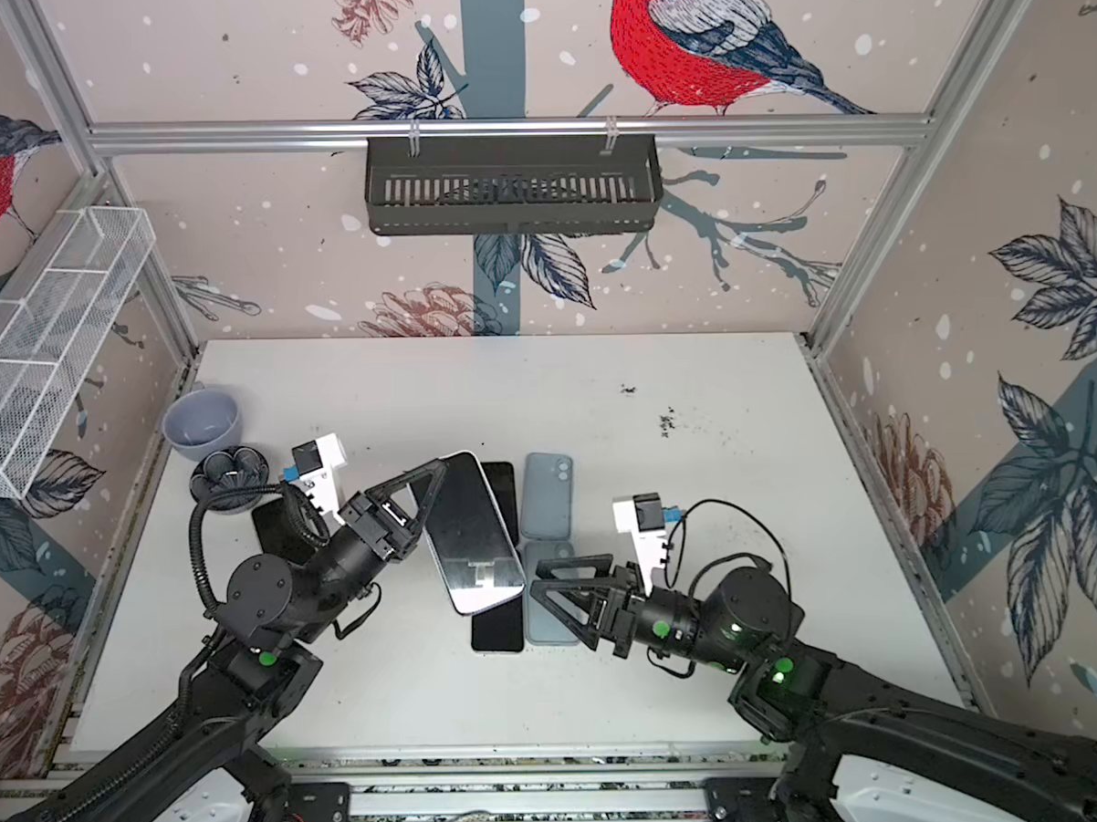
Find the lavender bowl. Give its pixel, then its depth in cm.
(198, 422), 108.3 cm
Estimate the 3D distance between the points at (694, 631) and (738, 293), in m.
0.790
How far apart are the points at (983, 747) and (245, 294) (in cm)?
117.3
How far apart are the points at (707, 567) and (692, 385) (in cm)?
63.4
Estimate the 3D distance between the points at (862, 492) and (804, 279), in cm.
39.8
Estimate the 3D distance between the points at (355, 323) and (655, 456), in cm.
60.5
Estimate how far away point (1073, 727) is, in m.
0.740
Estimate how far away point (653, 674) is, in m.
0.859
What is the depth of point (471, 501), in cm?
64.8
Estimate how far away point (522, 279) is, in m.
1.199
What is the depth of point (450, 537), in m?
0.637
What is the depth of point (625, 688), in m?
0.843
